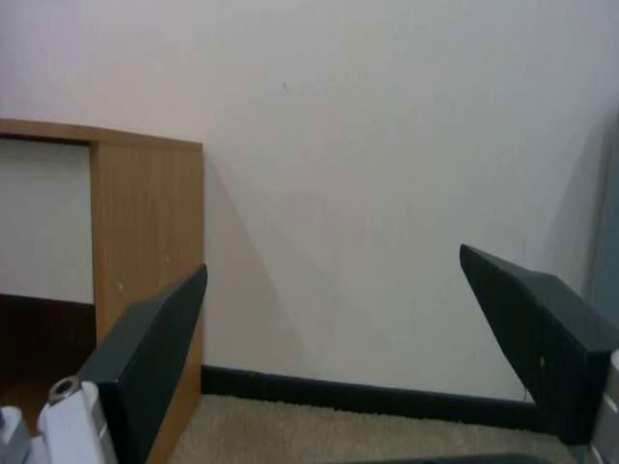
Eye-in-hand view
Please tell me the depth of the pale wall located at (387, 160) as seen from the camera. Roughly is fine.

67 cm

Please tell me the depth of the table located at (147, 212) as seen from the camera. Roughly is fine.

47 cm

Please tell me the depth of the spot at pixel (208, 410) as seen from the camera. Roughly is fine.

71 cm

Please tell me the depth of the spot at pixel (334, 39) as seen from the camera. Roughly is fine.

64 cm

